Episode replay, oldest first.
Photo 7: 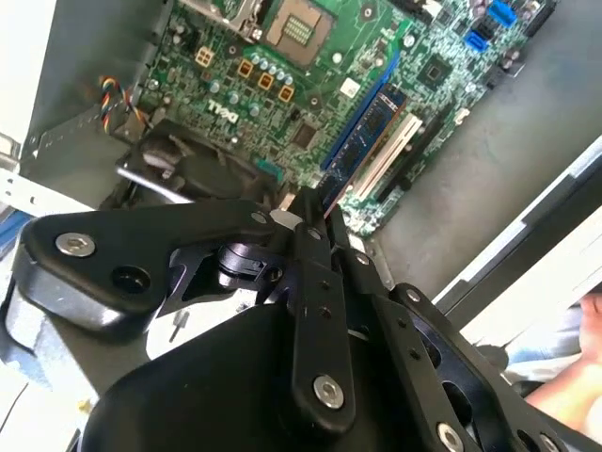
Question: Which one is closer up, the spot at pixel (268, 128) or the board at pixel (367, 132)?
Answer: the board at pixel (367, 132)

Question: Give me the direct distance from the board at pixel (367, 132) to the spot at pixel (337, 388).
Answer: approximately 9.9 cm

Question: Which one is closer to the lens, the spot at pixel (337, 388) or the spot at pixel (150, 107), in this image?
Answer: the spot at pixel (337, 388)

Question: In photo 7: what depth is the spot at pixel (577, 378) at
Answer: approximately 70.1 cm

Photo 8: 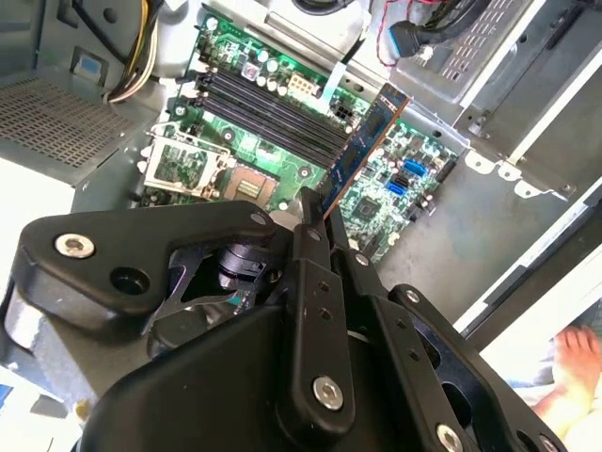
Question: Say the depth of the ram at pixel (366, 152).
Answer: approximately 13.5 cm

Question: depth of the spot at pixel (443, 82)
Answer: approximately 21.7 cm

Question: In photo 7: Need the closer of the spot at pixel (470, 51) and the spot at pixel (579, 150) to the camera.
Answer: the spot at pixel (579, 150)

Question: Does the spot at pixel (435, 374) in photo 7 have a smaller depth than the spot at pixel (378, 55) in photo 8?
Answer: yep

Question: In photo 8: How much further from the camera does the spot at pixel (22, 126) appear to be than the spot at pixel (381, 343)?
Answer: approximately 12.6 cm

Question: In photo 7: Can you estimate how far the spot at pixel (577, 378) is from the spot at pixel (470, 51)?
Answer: approximately 71.0 cm

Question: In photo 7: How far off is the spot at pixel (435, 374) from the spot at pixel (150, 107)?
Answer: approximately 29.6 cm

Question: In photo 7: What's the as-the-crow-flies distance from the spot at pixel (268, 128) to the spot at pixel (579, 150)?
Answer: approximately 22.1 cm

